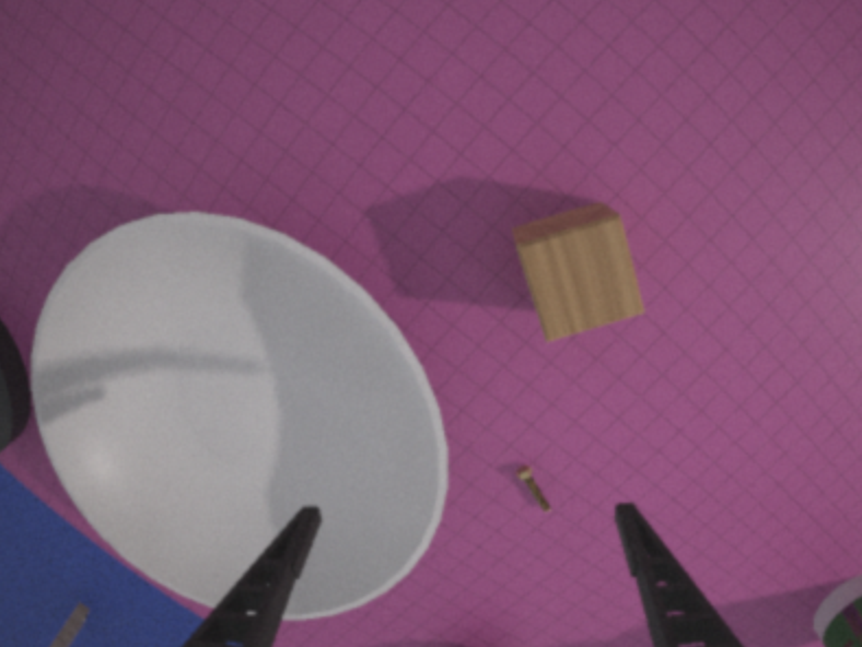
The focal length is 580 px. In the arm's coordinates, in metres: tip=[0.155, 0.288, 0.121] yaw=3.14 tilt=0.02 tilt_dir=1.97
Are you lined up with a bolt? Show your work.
Bolt: pixel (532, 486)
Where the gripper would land: (472, 390)
Gap right in the image ~ 0.024 m
Gap up in the image ~ -0.045 m
Image right, in the arm's axes = (cos(yaw), sin(yaw)) = (cos(3.14), sin(3.14)) = (-1.000, 0.002)
Image up, in the arm's axes = (-sin(yaw), cos(yaw)) = (-0.002, -1.000)
Move = gap right * image right + gap up * image up = 0.024 * (-1.000, 0.002) + (-0.045) * (-0.002, -1.000) = (-0.024, 0.045) m
Goal = tip + move = (0.155, 0.288) + (-0.024, 0.045) = (0.131, 0.333) m
Distance to move = sqrt((-0.024)**2 + 0.045**2) = 0.051 m
Lined up (within 0.02 m)? 0.051 >= 0.02, so no
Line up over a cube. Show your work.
Cube: pixel (578, 269)
Where the gripper would land: (472, 390)
Gap right in the image ~ 0.037 m
Gap up in the image ~ 0.057 m
Image right, in the arm's axes = (cos(yaw), sin(yaw)) = (cos(3.14), sin(3.14)) = (-1.000, 0.002)
Image up, in the arm's axes = (-sin(yaw), cos(yaw)) = (-0.002, -1.000)
Move = gap right * image right + gap up * image up = 0.037 * (-1.000, 0.002) + 0.057 * (-0.002, -1.000) = (-0.037, -0.057) m
Goal = tip + move = (0.155, 0.288) + (-0.037, -0.057) = (0.118, 0.231) m
Distance to move = sqrt((-0.037)**2 + (-0.057)**2) = 0.068 m
Lined up before moving (within 0.02 m)? 0.068 >= 0.02, so no
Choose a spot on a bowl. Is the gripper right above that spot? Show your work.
Bowl: pixel (237, 412)
Where the gripper would land: (472, 390)
Gap right in the image ~ -0.103 m
Gap up in the image ~ -0.006 m
Image right, in the arm's axes = (cos(yaw), sin(yaw)) = (cos(3.14), sin(3.14)) = (-1.000, 0.002)
Image up, in the arm's axes = (-sin(yaw), cos(yaw)) = (-0.002, -1.000)
Move = gap right * image right + gap up * image up = -0.103 * (-1.000, 0.002) + (-0.006) * (-0.002, -1.000) = (0.103, 0.006) m
Goal = tip + move = (0.155, 0.288) + (0.103, 0.006) = (0.258, 0.294) m
Distance to move = sqrt(0.103**2 + 0.006**2) = 0.103 m
Lined up (within 0.02 m)? 0.103 >= 0.02, so no
